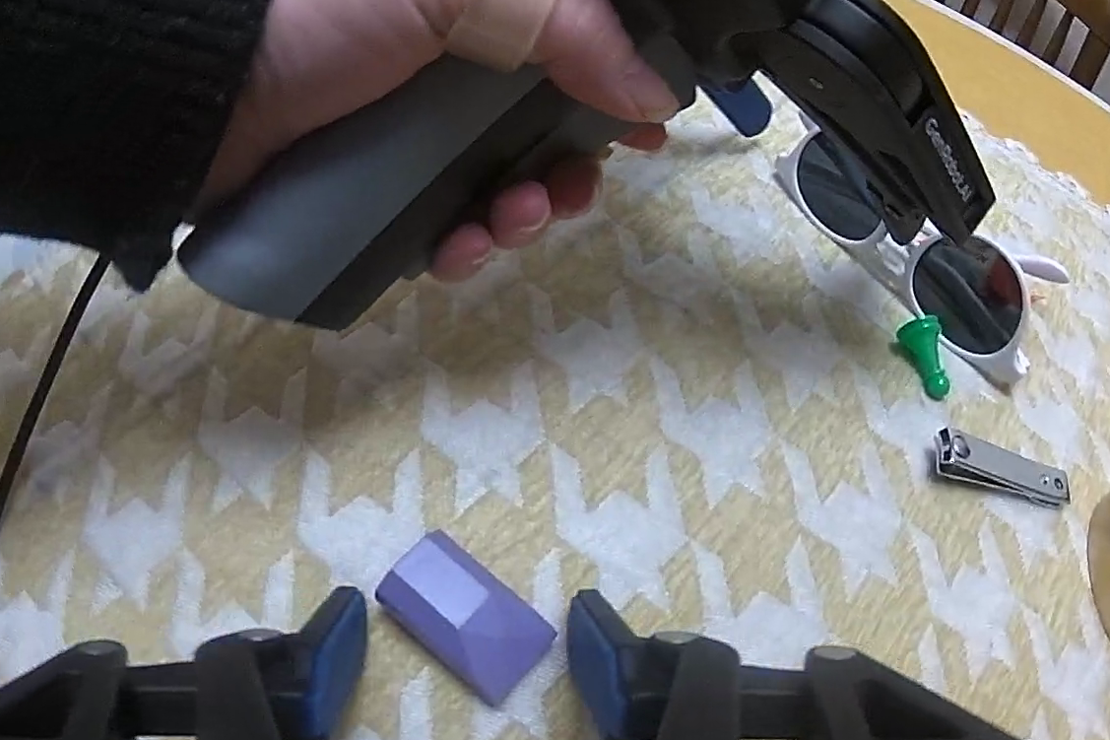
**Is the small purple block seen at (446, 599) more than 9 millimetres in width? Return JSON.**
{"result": true}

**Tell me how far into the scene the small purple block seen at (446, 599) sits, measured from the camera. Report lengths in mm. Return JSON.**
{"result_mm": 156}

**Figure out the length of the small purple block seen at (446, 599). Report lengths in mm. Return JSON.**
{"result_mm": 38}

